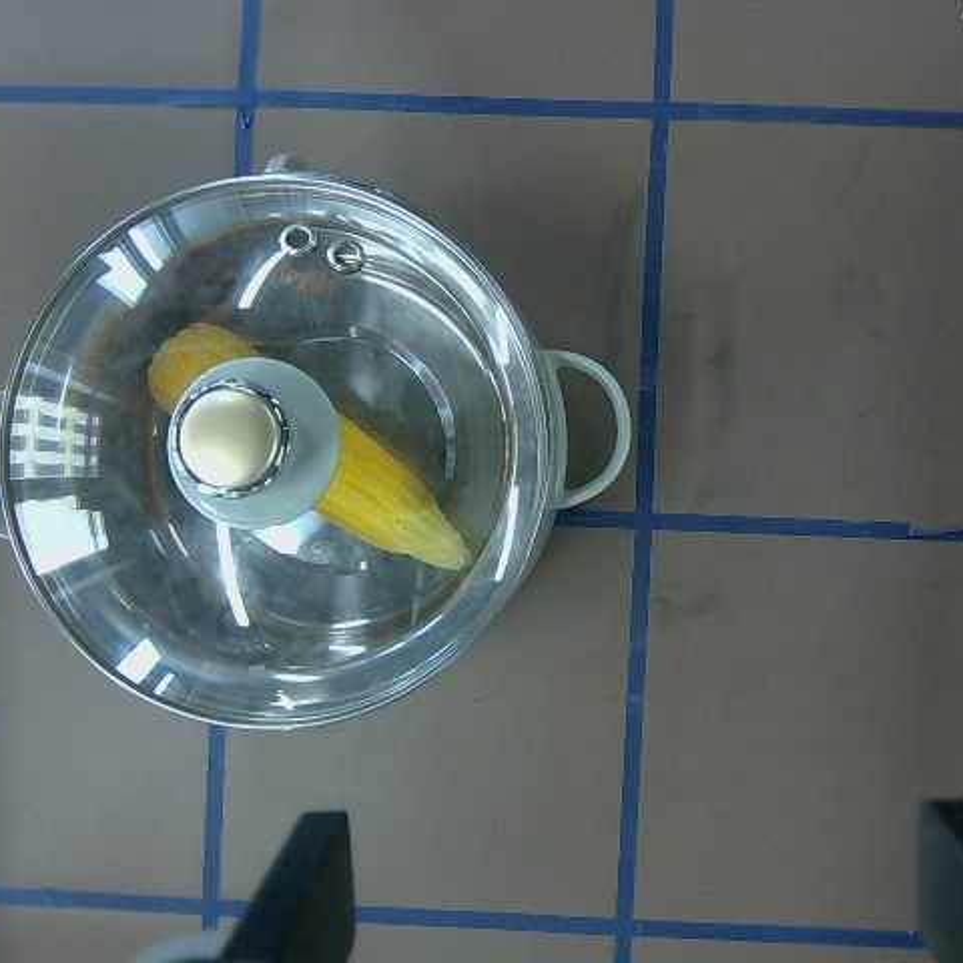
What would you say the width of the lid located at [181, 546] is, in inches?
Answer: 9.6 in.
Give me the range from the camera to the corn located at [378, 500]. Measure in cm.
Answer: 45.4 cm.
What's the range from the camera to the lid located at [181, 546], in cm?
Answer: 47.4 cm.
